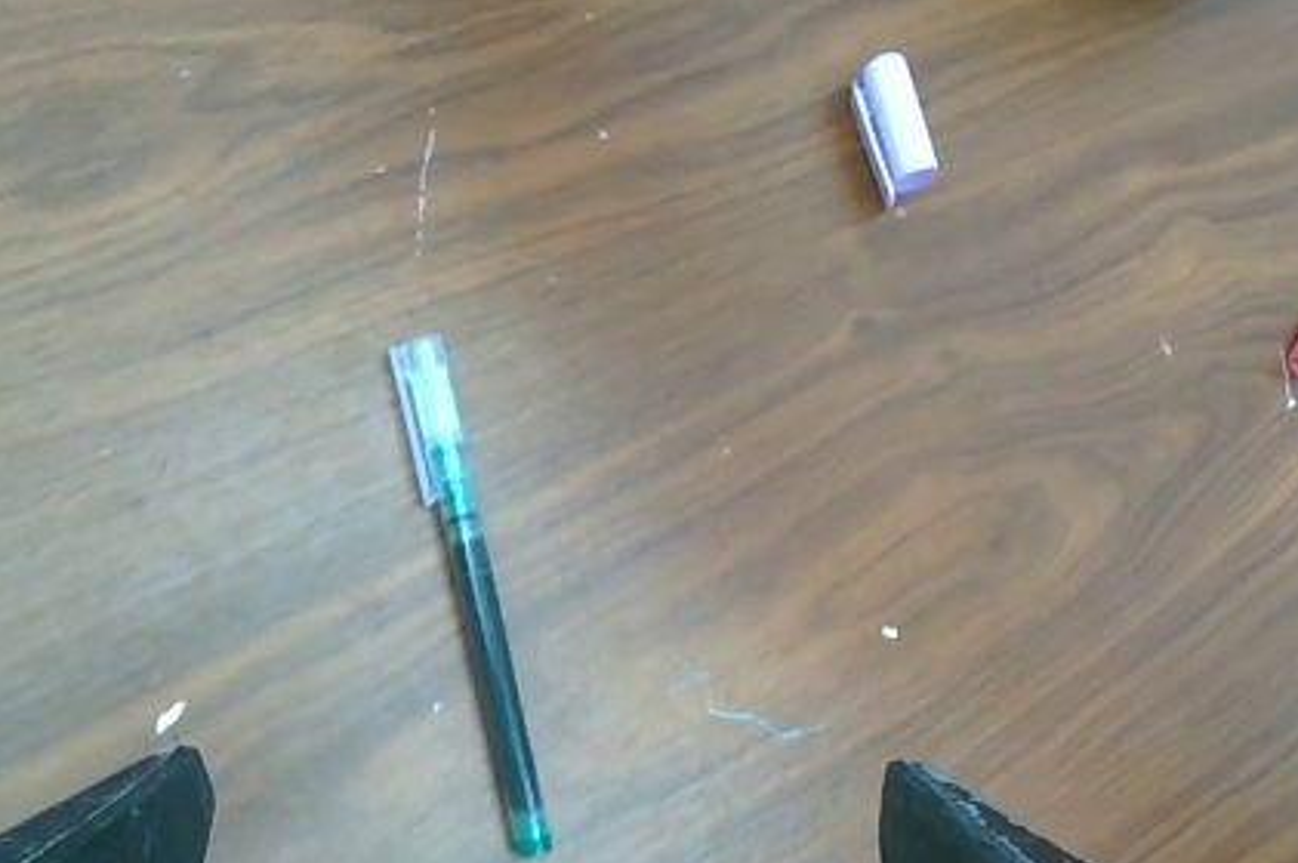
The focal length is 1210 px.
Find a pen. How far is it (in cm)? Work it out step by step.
Pixel: (439, 445)
Edge pixels: (415, 341), (529, 856)
Size in the image = sqrt((529 - 415)^2 + (856 - 341)^2) = 527 px
Actual size: about 14.1 cm
Distance from the camera = focal length * actual size / size in the image = 1210 * 14.1 / 527 = 32.4 cm
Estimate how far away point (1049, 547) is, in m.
0.41
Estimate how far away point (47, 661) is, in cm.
28.6
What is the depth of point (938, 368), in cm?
39.5
